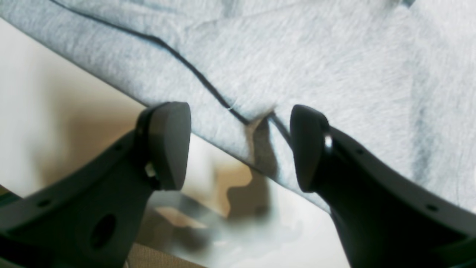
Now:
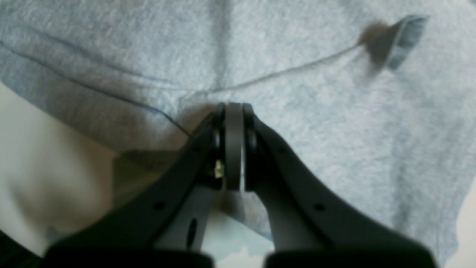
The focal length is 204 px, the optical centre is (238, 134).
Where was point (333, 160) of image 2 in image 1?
[349, 102]
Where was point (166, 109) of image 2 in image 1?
[172, 39]
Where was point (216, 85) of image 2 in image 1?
[224, 17]
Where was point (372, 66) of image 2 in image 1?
[390, 3]
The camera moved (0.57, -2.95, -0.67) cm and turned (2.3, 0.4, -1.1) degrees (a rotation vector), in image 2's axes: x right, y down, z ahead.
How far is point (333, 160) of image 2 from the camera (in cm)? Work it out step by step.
In image 1: (349, 102)
Lens distortion: small
Corrected for the turn = (349, 102) rotated by (-2.3, -0.4, 1.1) degrees = (347, 113)
Shift in y = 113 − 160 = -47 px
Pixels from centre = 113 − 134 = -21 px
Depth = (focal length × move down − pixels from centre × move ahead) ÷ shift = (204 × (-2.95) − (-21) × (-0.67)) ÷ (-47) = (-601.8 − 14.07) ÷ (-47) = -615.87 ÷ (-47) = 13.1 cm
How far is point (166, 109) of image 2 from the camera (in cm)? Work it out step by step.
In image 1: (172, 39)
Lens distortion: small
Corrected for the turn = (172, 39) rotated by (-2.3, -0.4, 1.1) degrees = (173, 47)
Shift in y = 47 − 109 = -62 px
Pixels from centre = 47 − 134 = -87 px
Depth = (focal length × move down − pixels from centre × move ahead) ÷ shift = (204 × (-2.95) − (-87) × (-0.67)) ÷ (-62) = (-601.8 − 58.29) ÷ (-62) = -660.09 ÷ (-62) = 10.6 cm
